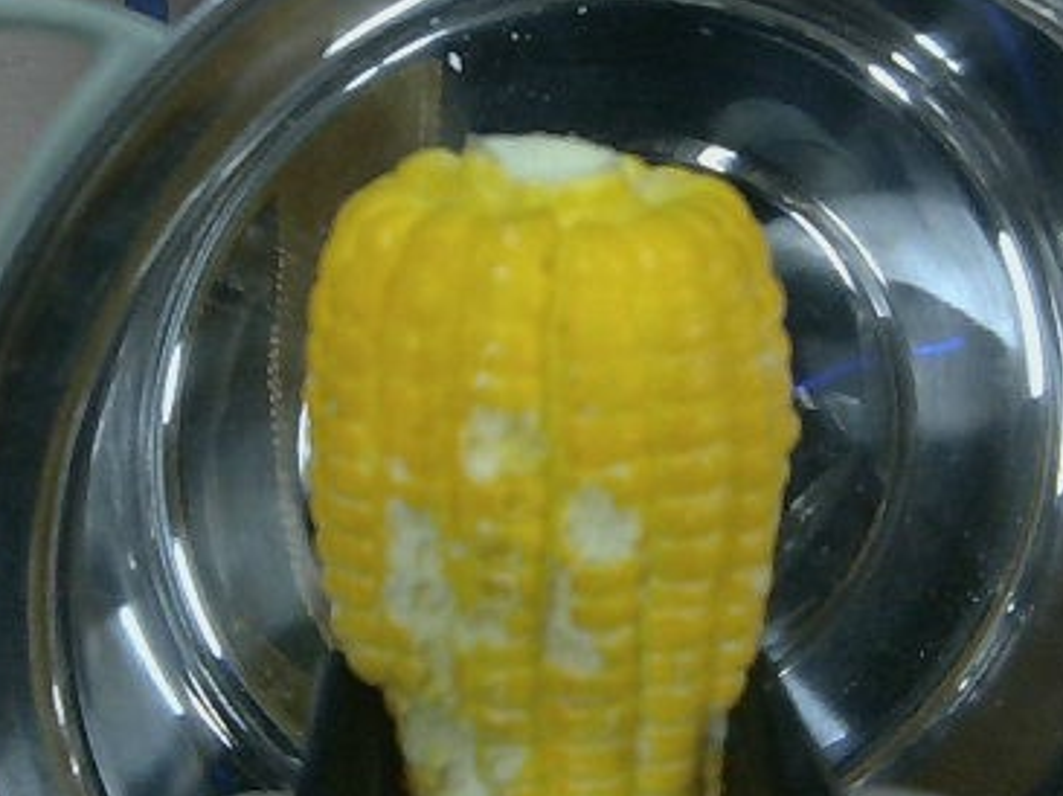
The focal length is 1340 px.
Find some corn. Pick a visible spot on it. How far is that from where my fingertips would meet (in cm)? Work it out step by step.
Where the fingertips would meet: at (541, 731), depth ≈ 16.0 cm
Corn: at (556, 425), depth ≈ 12.6 cm
Forward = object depth − fingertip depth = 12.6 − 16.0 = -3.4 cm
Right of the fingertips ≈ -0.1 cm
Down from the fingertips ≈ -4.1 cm
Straight-line distance = √(forward² + right² + down²) = √((-3.4)² + (-0.1)² + (-4.1)²) = 5.3 cm
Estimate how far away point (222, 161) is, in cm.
18.4
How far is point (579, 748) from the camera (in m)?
0.14
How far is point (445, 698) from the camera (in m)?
0.13
